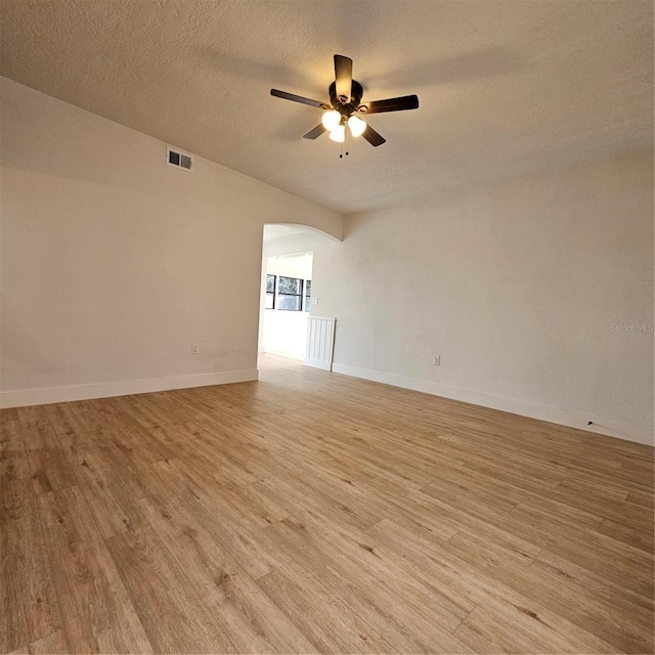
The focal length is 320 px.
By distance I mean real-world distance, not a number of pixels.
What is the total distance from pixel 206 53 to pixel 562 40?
2297 millimetres

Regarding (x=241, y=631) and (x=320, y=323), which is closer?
(x=241, y=631)

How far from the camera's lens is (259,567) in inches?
50.8

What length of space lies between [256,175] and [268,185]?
317mm

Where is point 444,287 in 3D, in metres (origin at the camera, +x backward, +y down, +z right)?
(-4.44, -0.56, 1.63)

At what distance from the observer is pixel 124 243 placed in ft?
11.2

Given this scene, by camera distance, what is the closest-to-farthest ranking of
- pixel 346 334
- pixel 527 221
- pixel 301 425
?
pixel 301 425, pixel 527 221, pixel 346 334

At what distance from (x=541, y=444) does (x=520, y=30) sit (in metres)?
3.06

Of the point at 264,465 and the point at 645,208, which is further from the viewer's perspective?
the point at 645,208

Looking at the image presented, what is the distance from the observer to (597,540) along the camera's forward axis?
1.59m

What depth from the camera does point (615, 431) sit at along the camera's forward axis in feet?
10.3

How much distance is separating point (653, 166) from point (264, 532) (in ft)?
14.7

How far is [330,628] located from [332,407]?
2.51 meters

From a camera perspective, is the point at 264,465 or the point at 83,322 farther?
the point at 83,322

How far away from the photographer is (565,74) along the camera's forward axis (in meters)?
2.18

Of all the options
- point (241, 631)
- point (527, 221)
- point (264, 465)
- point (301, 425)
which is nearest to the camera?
point (241, 631)

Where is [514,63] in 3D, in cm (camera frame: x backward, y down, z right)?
(-213, -176, 125)

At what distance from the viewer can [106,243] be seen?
10.8ft

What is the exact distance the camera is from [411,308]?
4777 millimetres

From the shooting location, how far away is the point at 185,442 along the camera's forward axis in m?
2.43

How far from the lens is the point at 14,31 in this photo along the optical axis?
7.09 feet

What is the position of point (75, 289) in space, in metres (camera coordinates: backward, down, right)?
(-3.12, -0.38, -2.47)

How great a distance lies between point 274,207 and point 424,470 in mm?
3974
